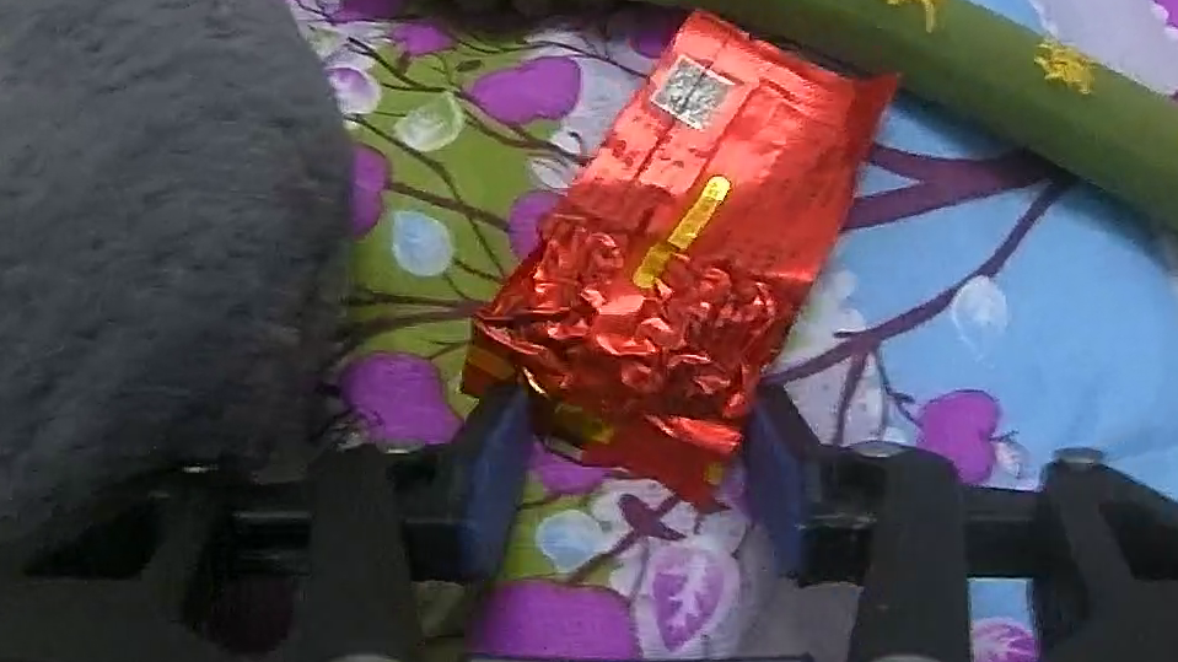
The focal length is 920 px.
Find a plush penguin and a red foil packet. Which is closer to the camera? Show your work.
Plush penguin: at (26, 208), depth: about 9.3 cm
Red foil packet: at (684, 258), depth: about 15.9 cm
Depths: 9.3 < 15.9
Closer: plush penguin
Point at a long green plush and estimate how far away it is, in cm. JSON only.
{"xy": [887, 11], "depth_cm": 20.3}
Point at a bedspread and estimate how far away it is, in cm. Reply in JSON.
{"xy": [1010, 331], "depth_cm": 17.9}
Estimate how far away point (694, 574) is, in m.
0.147
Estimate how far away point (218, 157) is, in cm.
11.4
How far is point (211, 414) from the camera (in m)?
0.107
